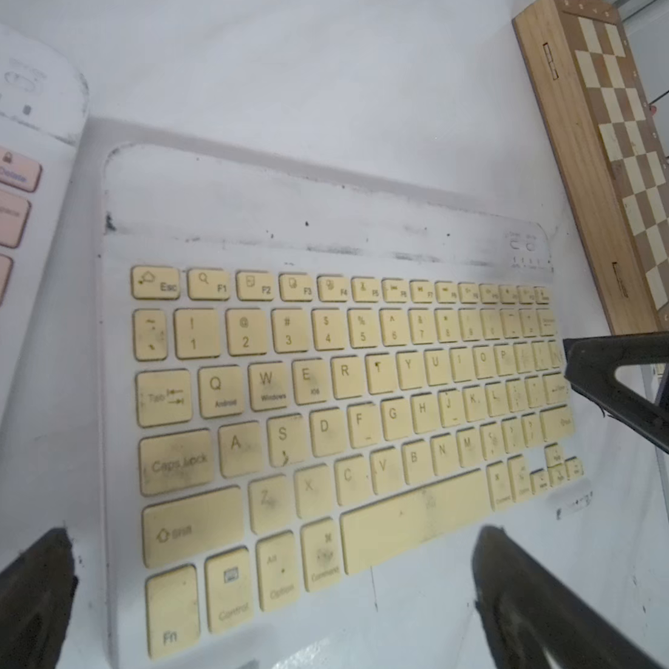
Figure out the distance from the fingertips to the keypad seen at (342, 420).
Approx. 5.9cm
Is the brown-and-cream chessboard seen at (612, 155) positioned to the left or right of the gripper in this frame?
Right
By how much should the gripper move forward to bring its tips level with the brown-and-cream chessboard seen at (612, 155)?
Approx. 24.4cm
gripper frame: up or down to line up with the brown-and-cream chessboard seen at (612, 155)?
Up
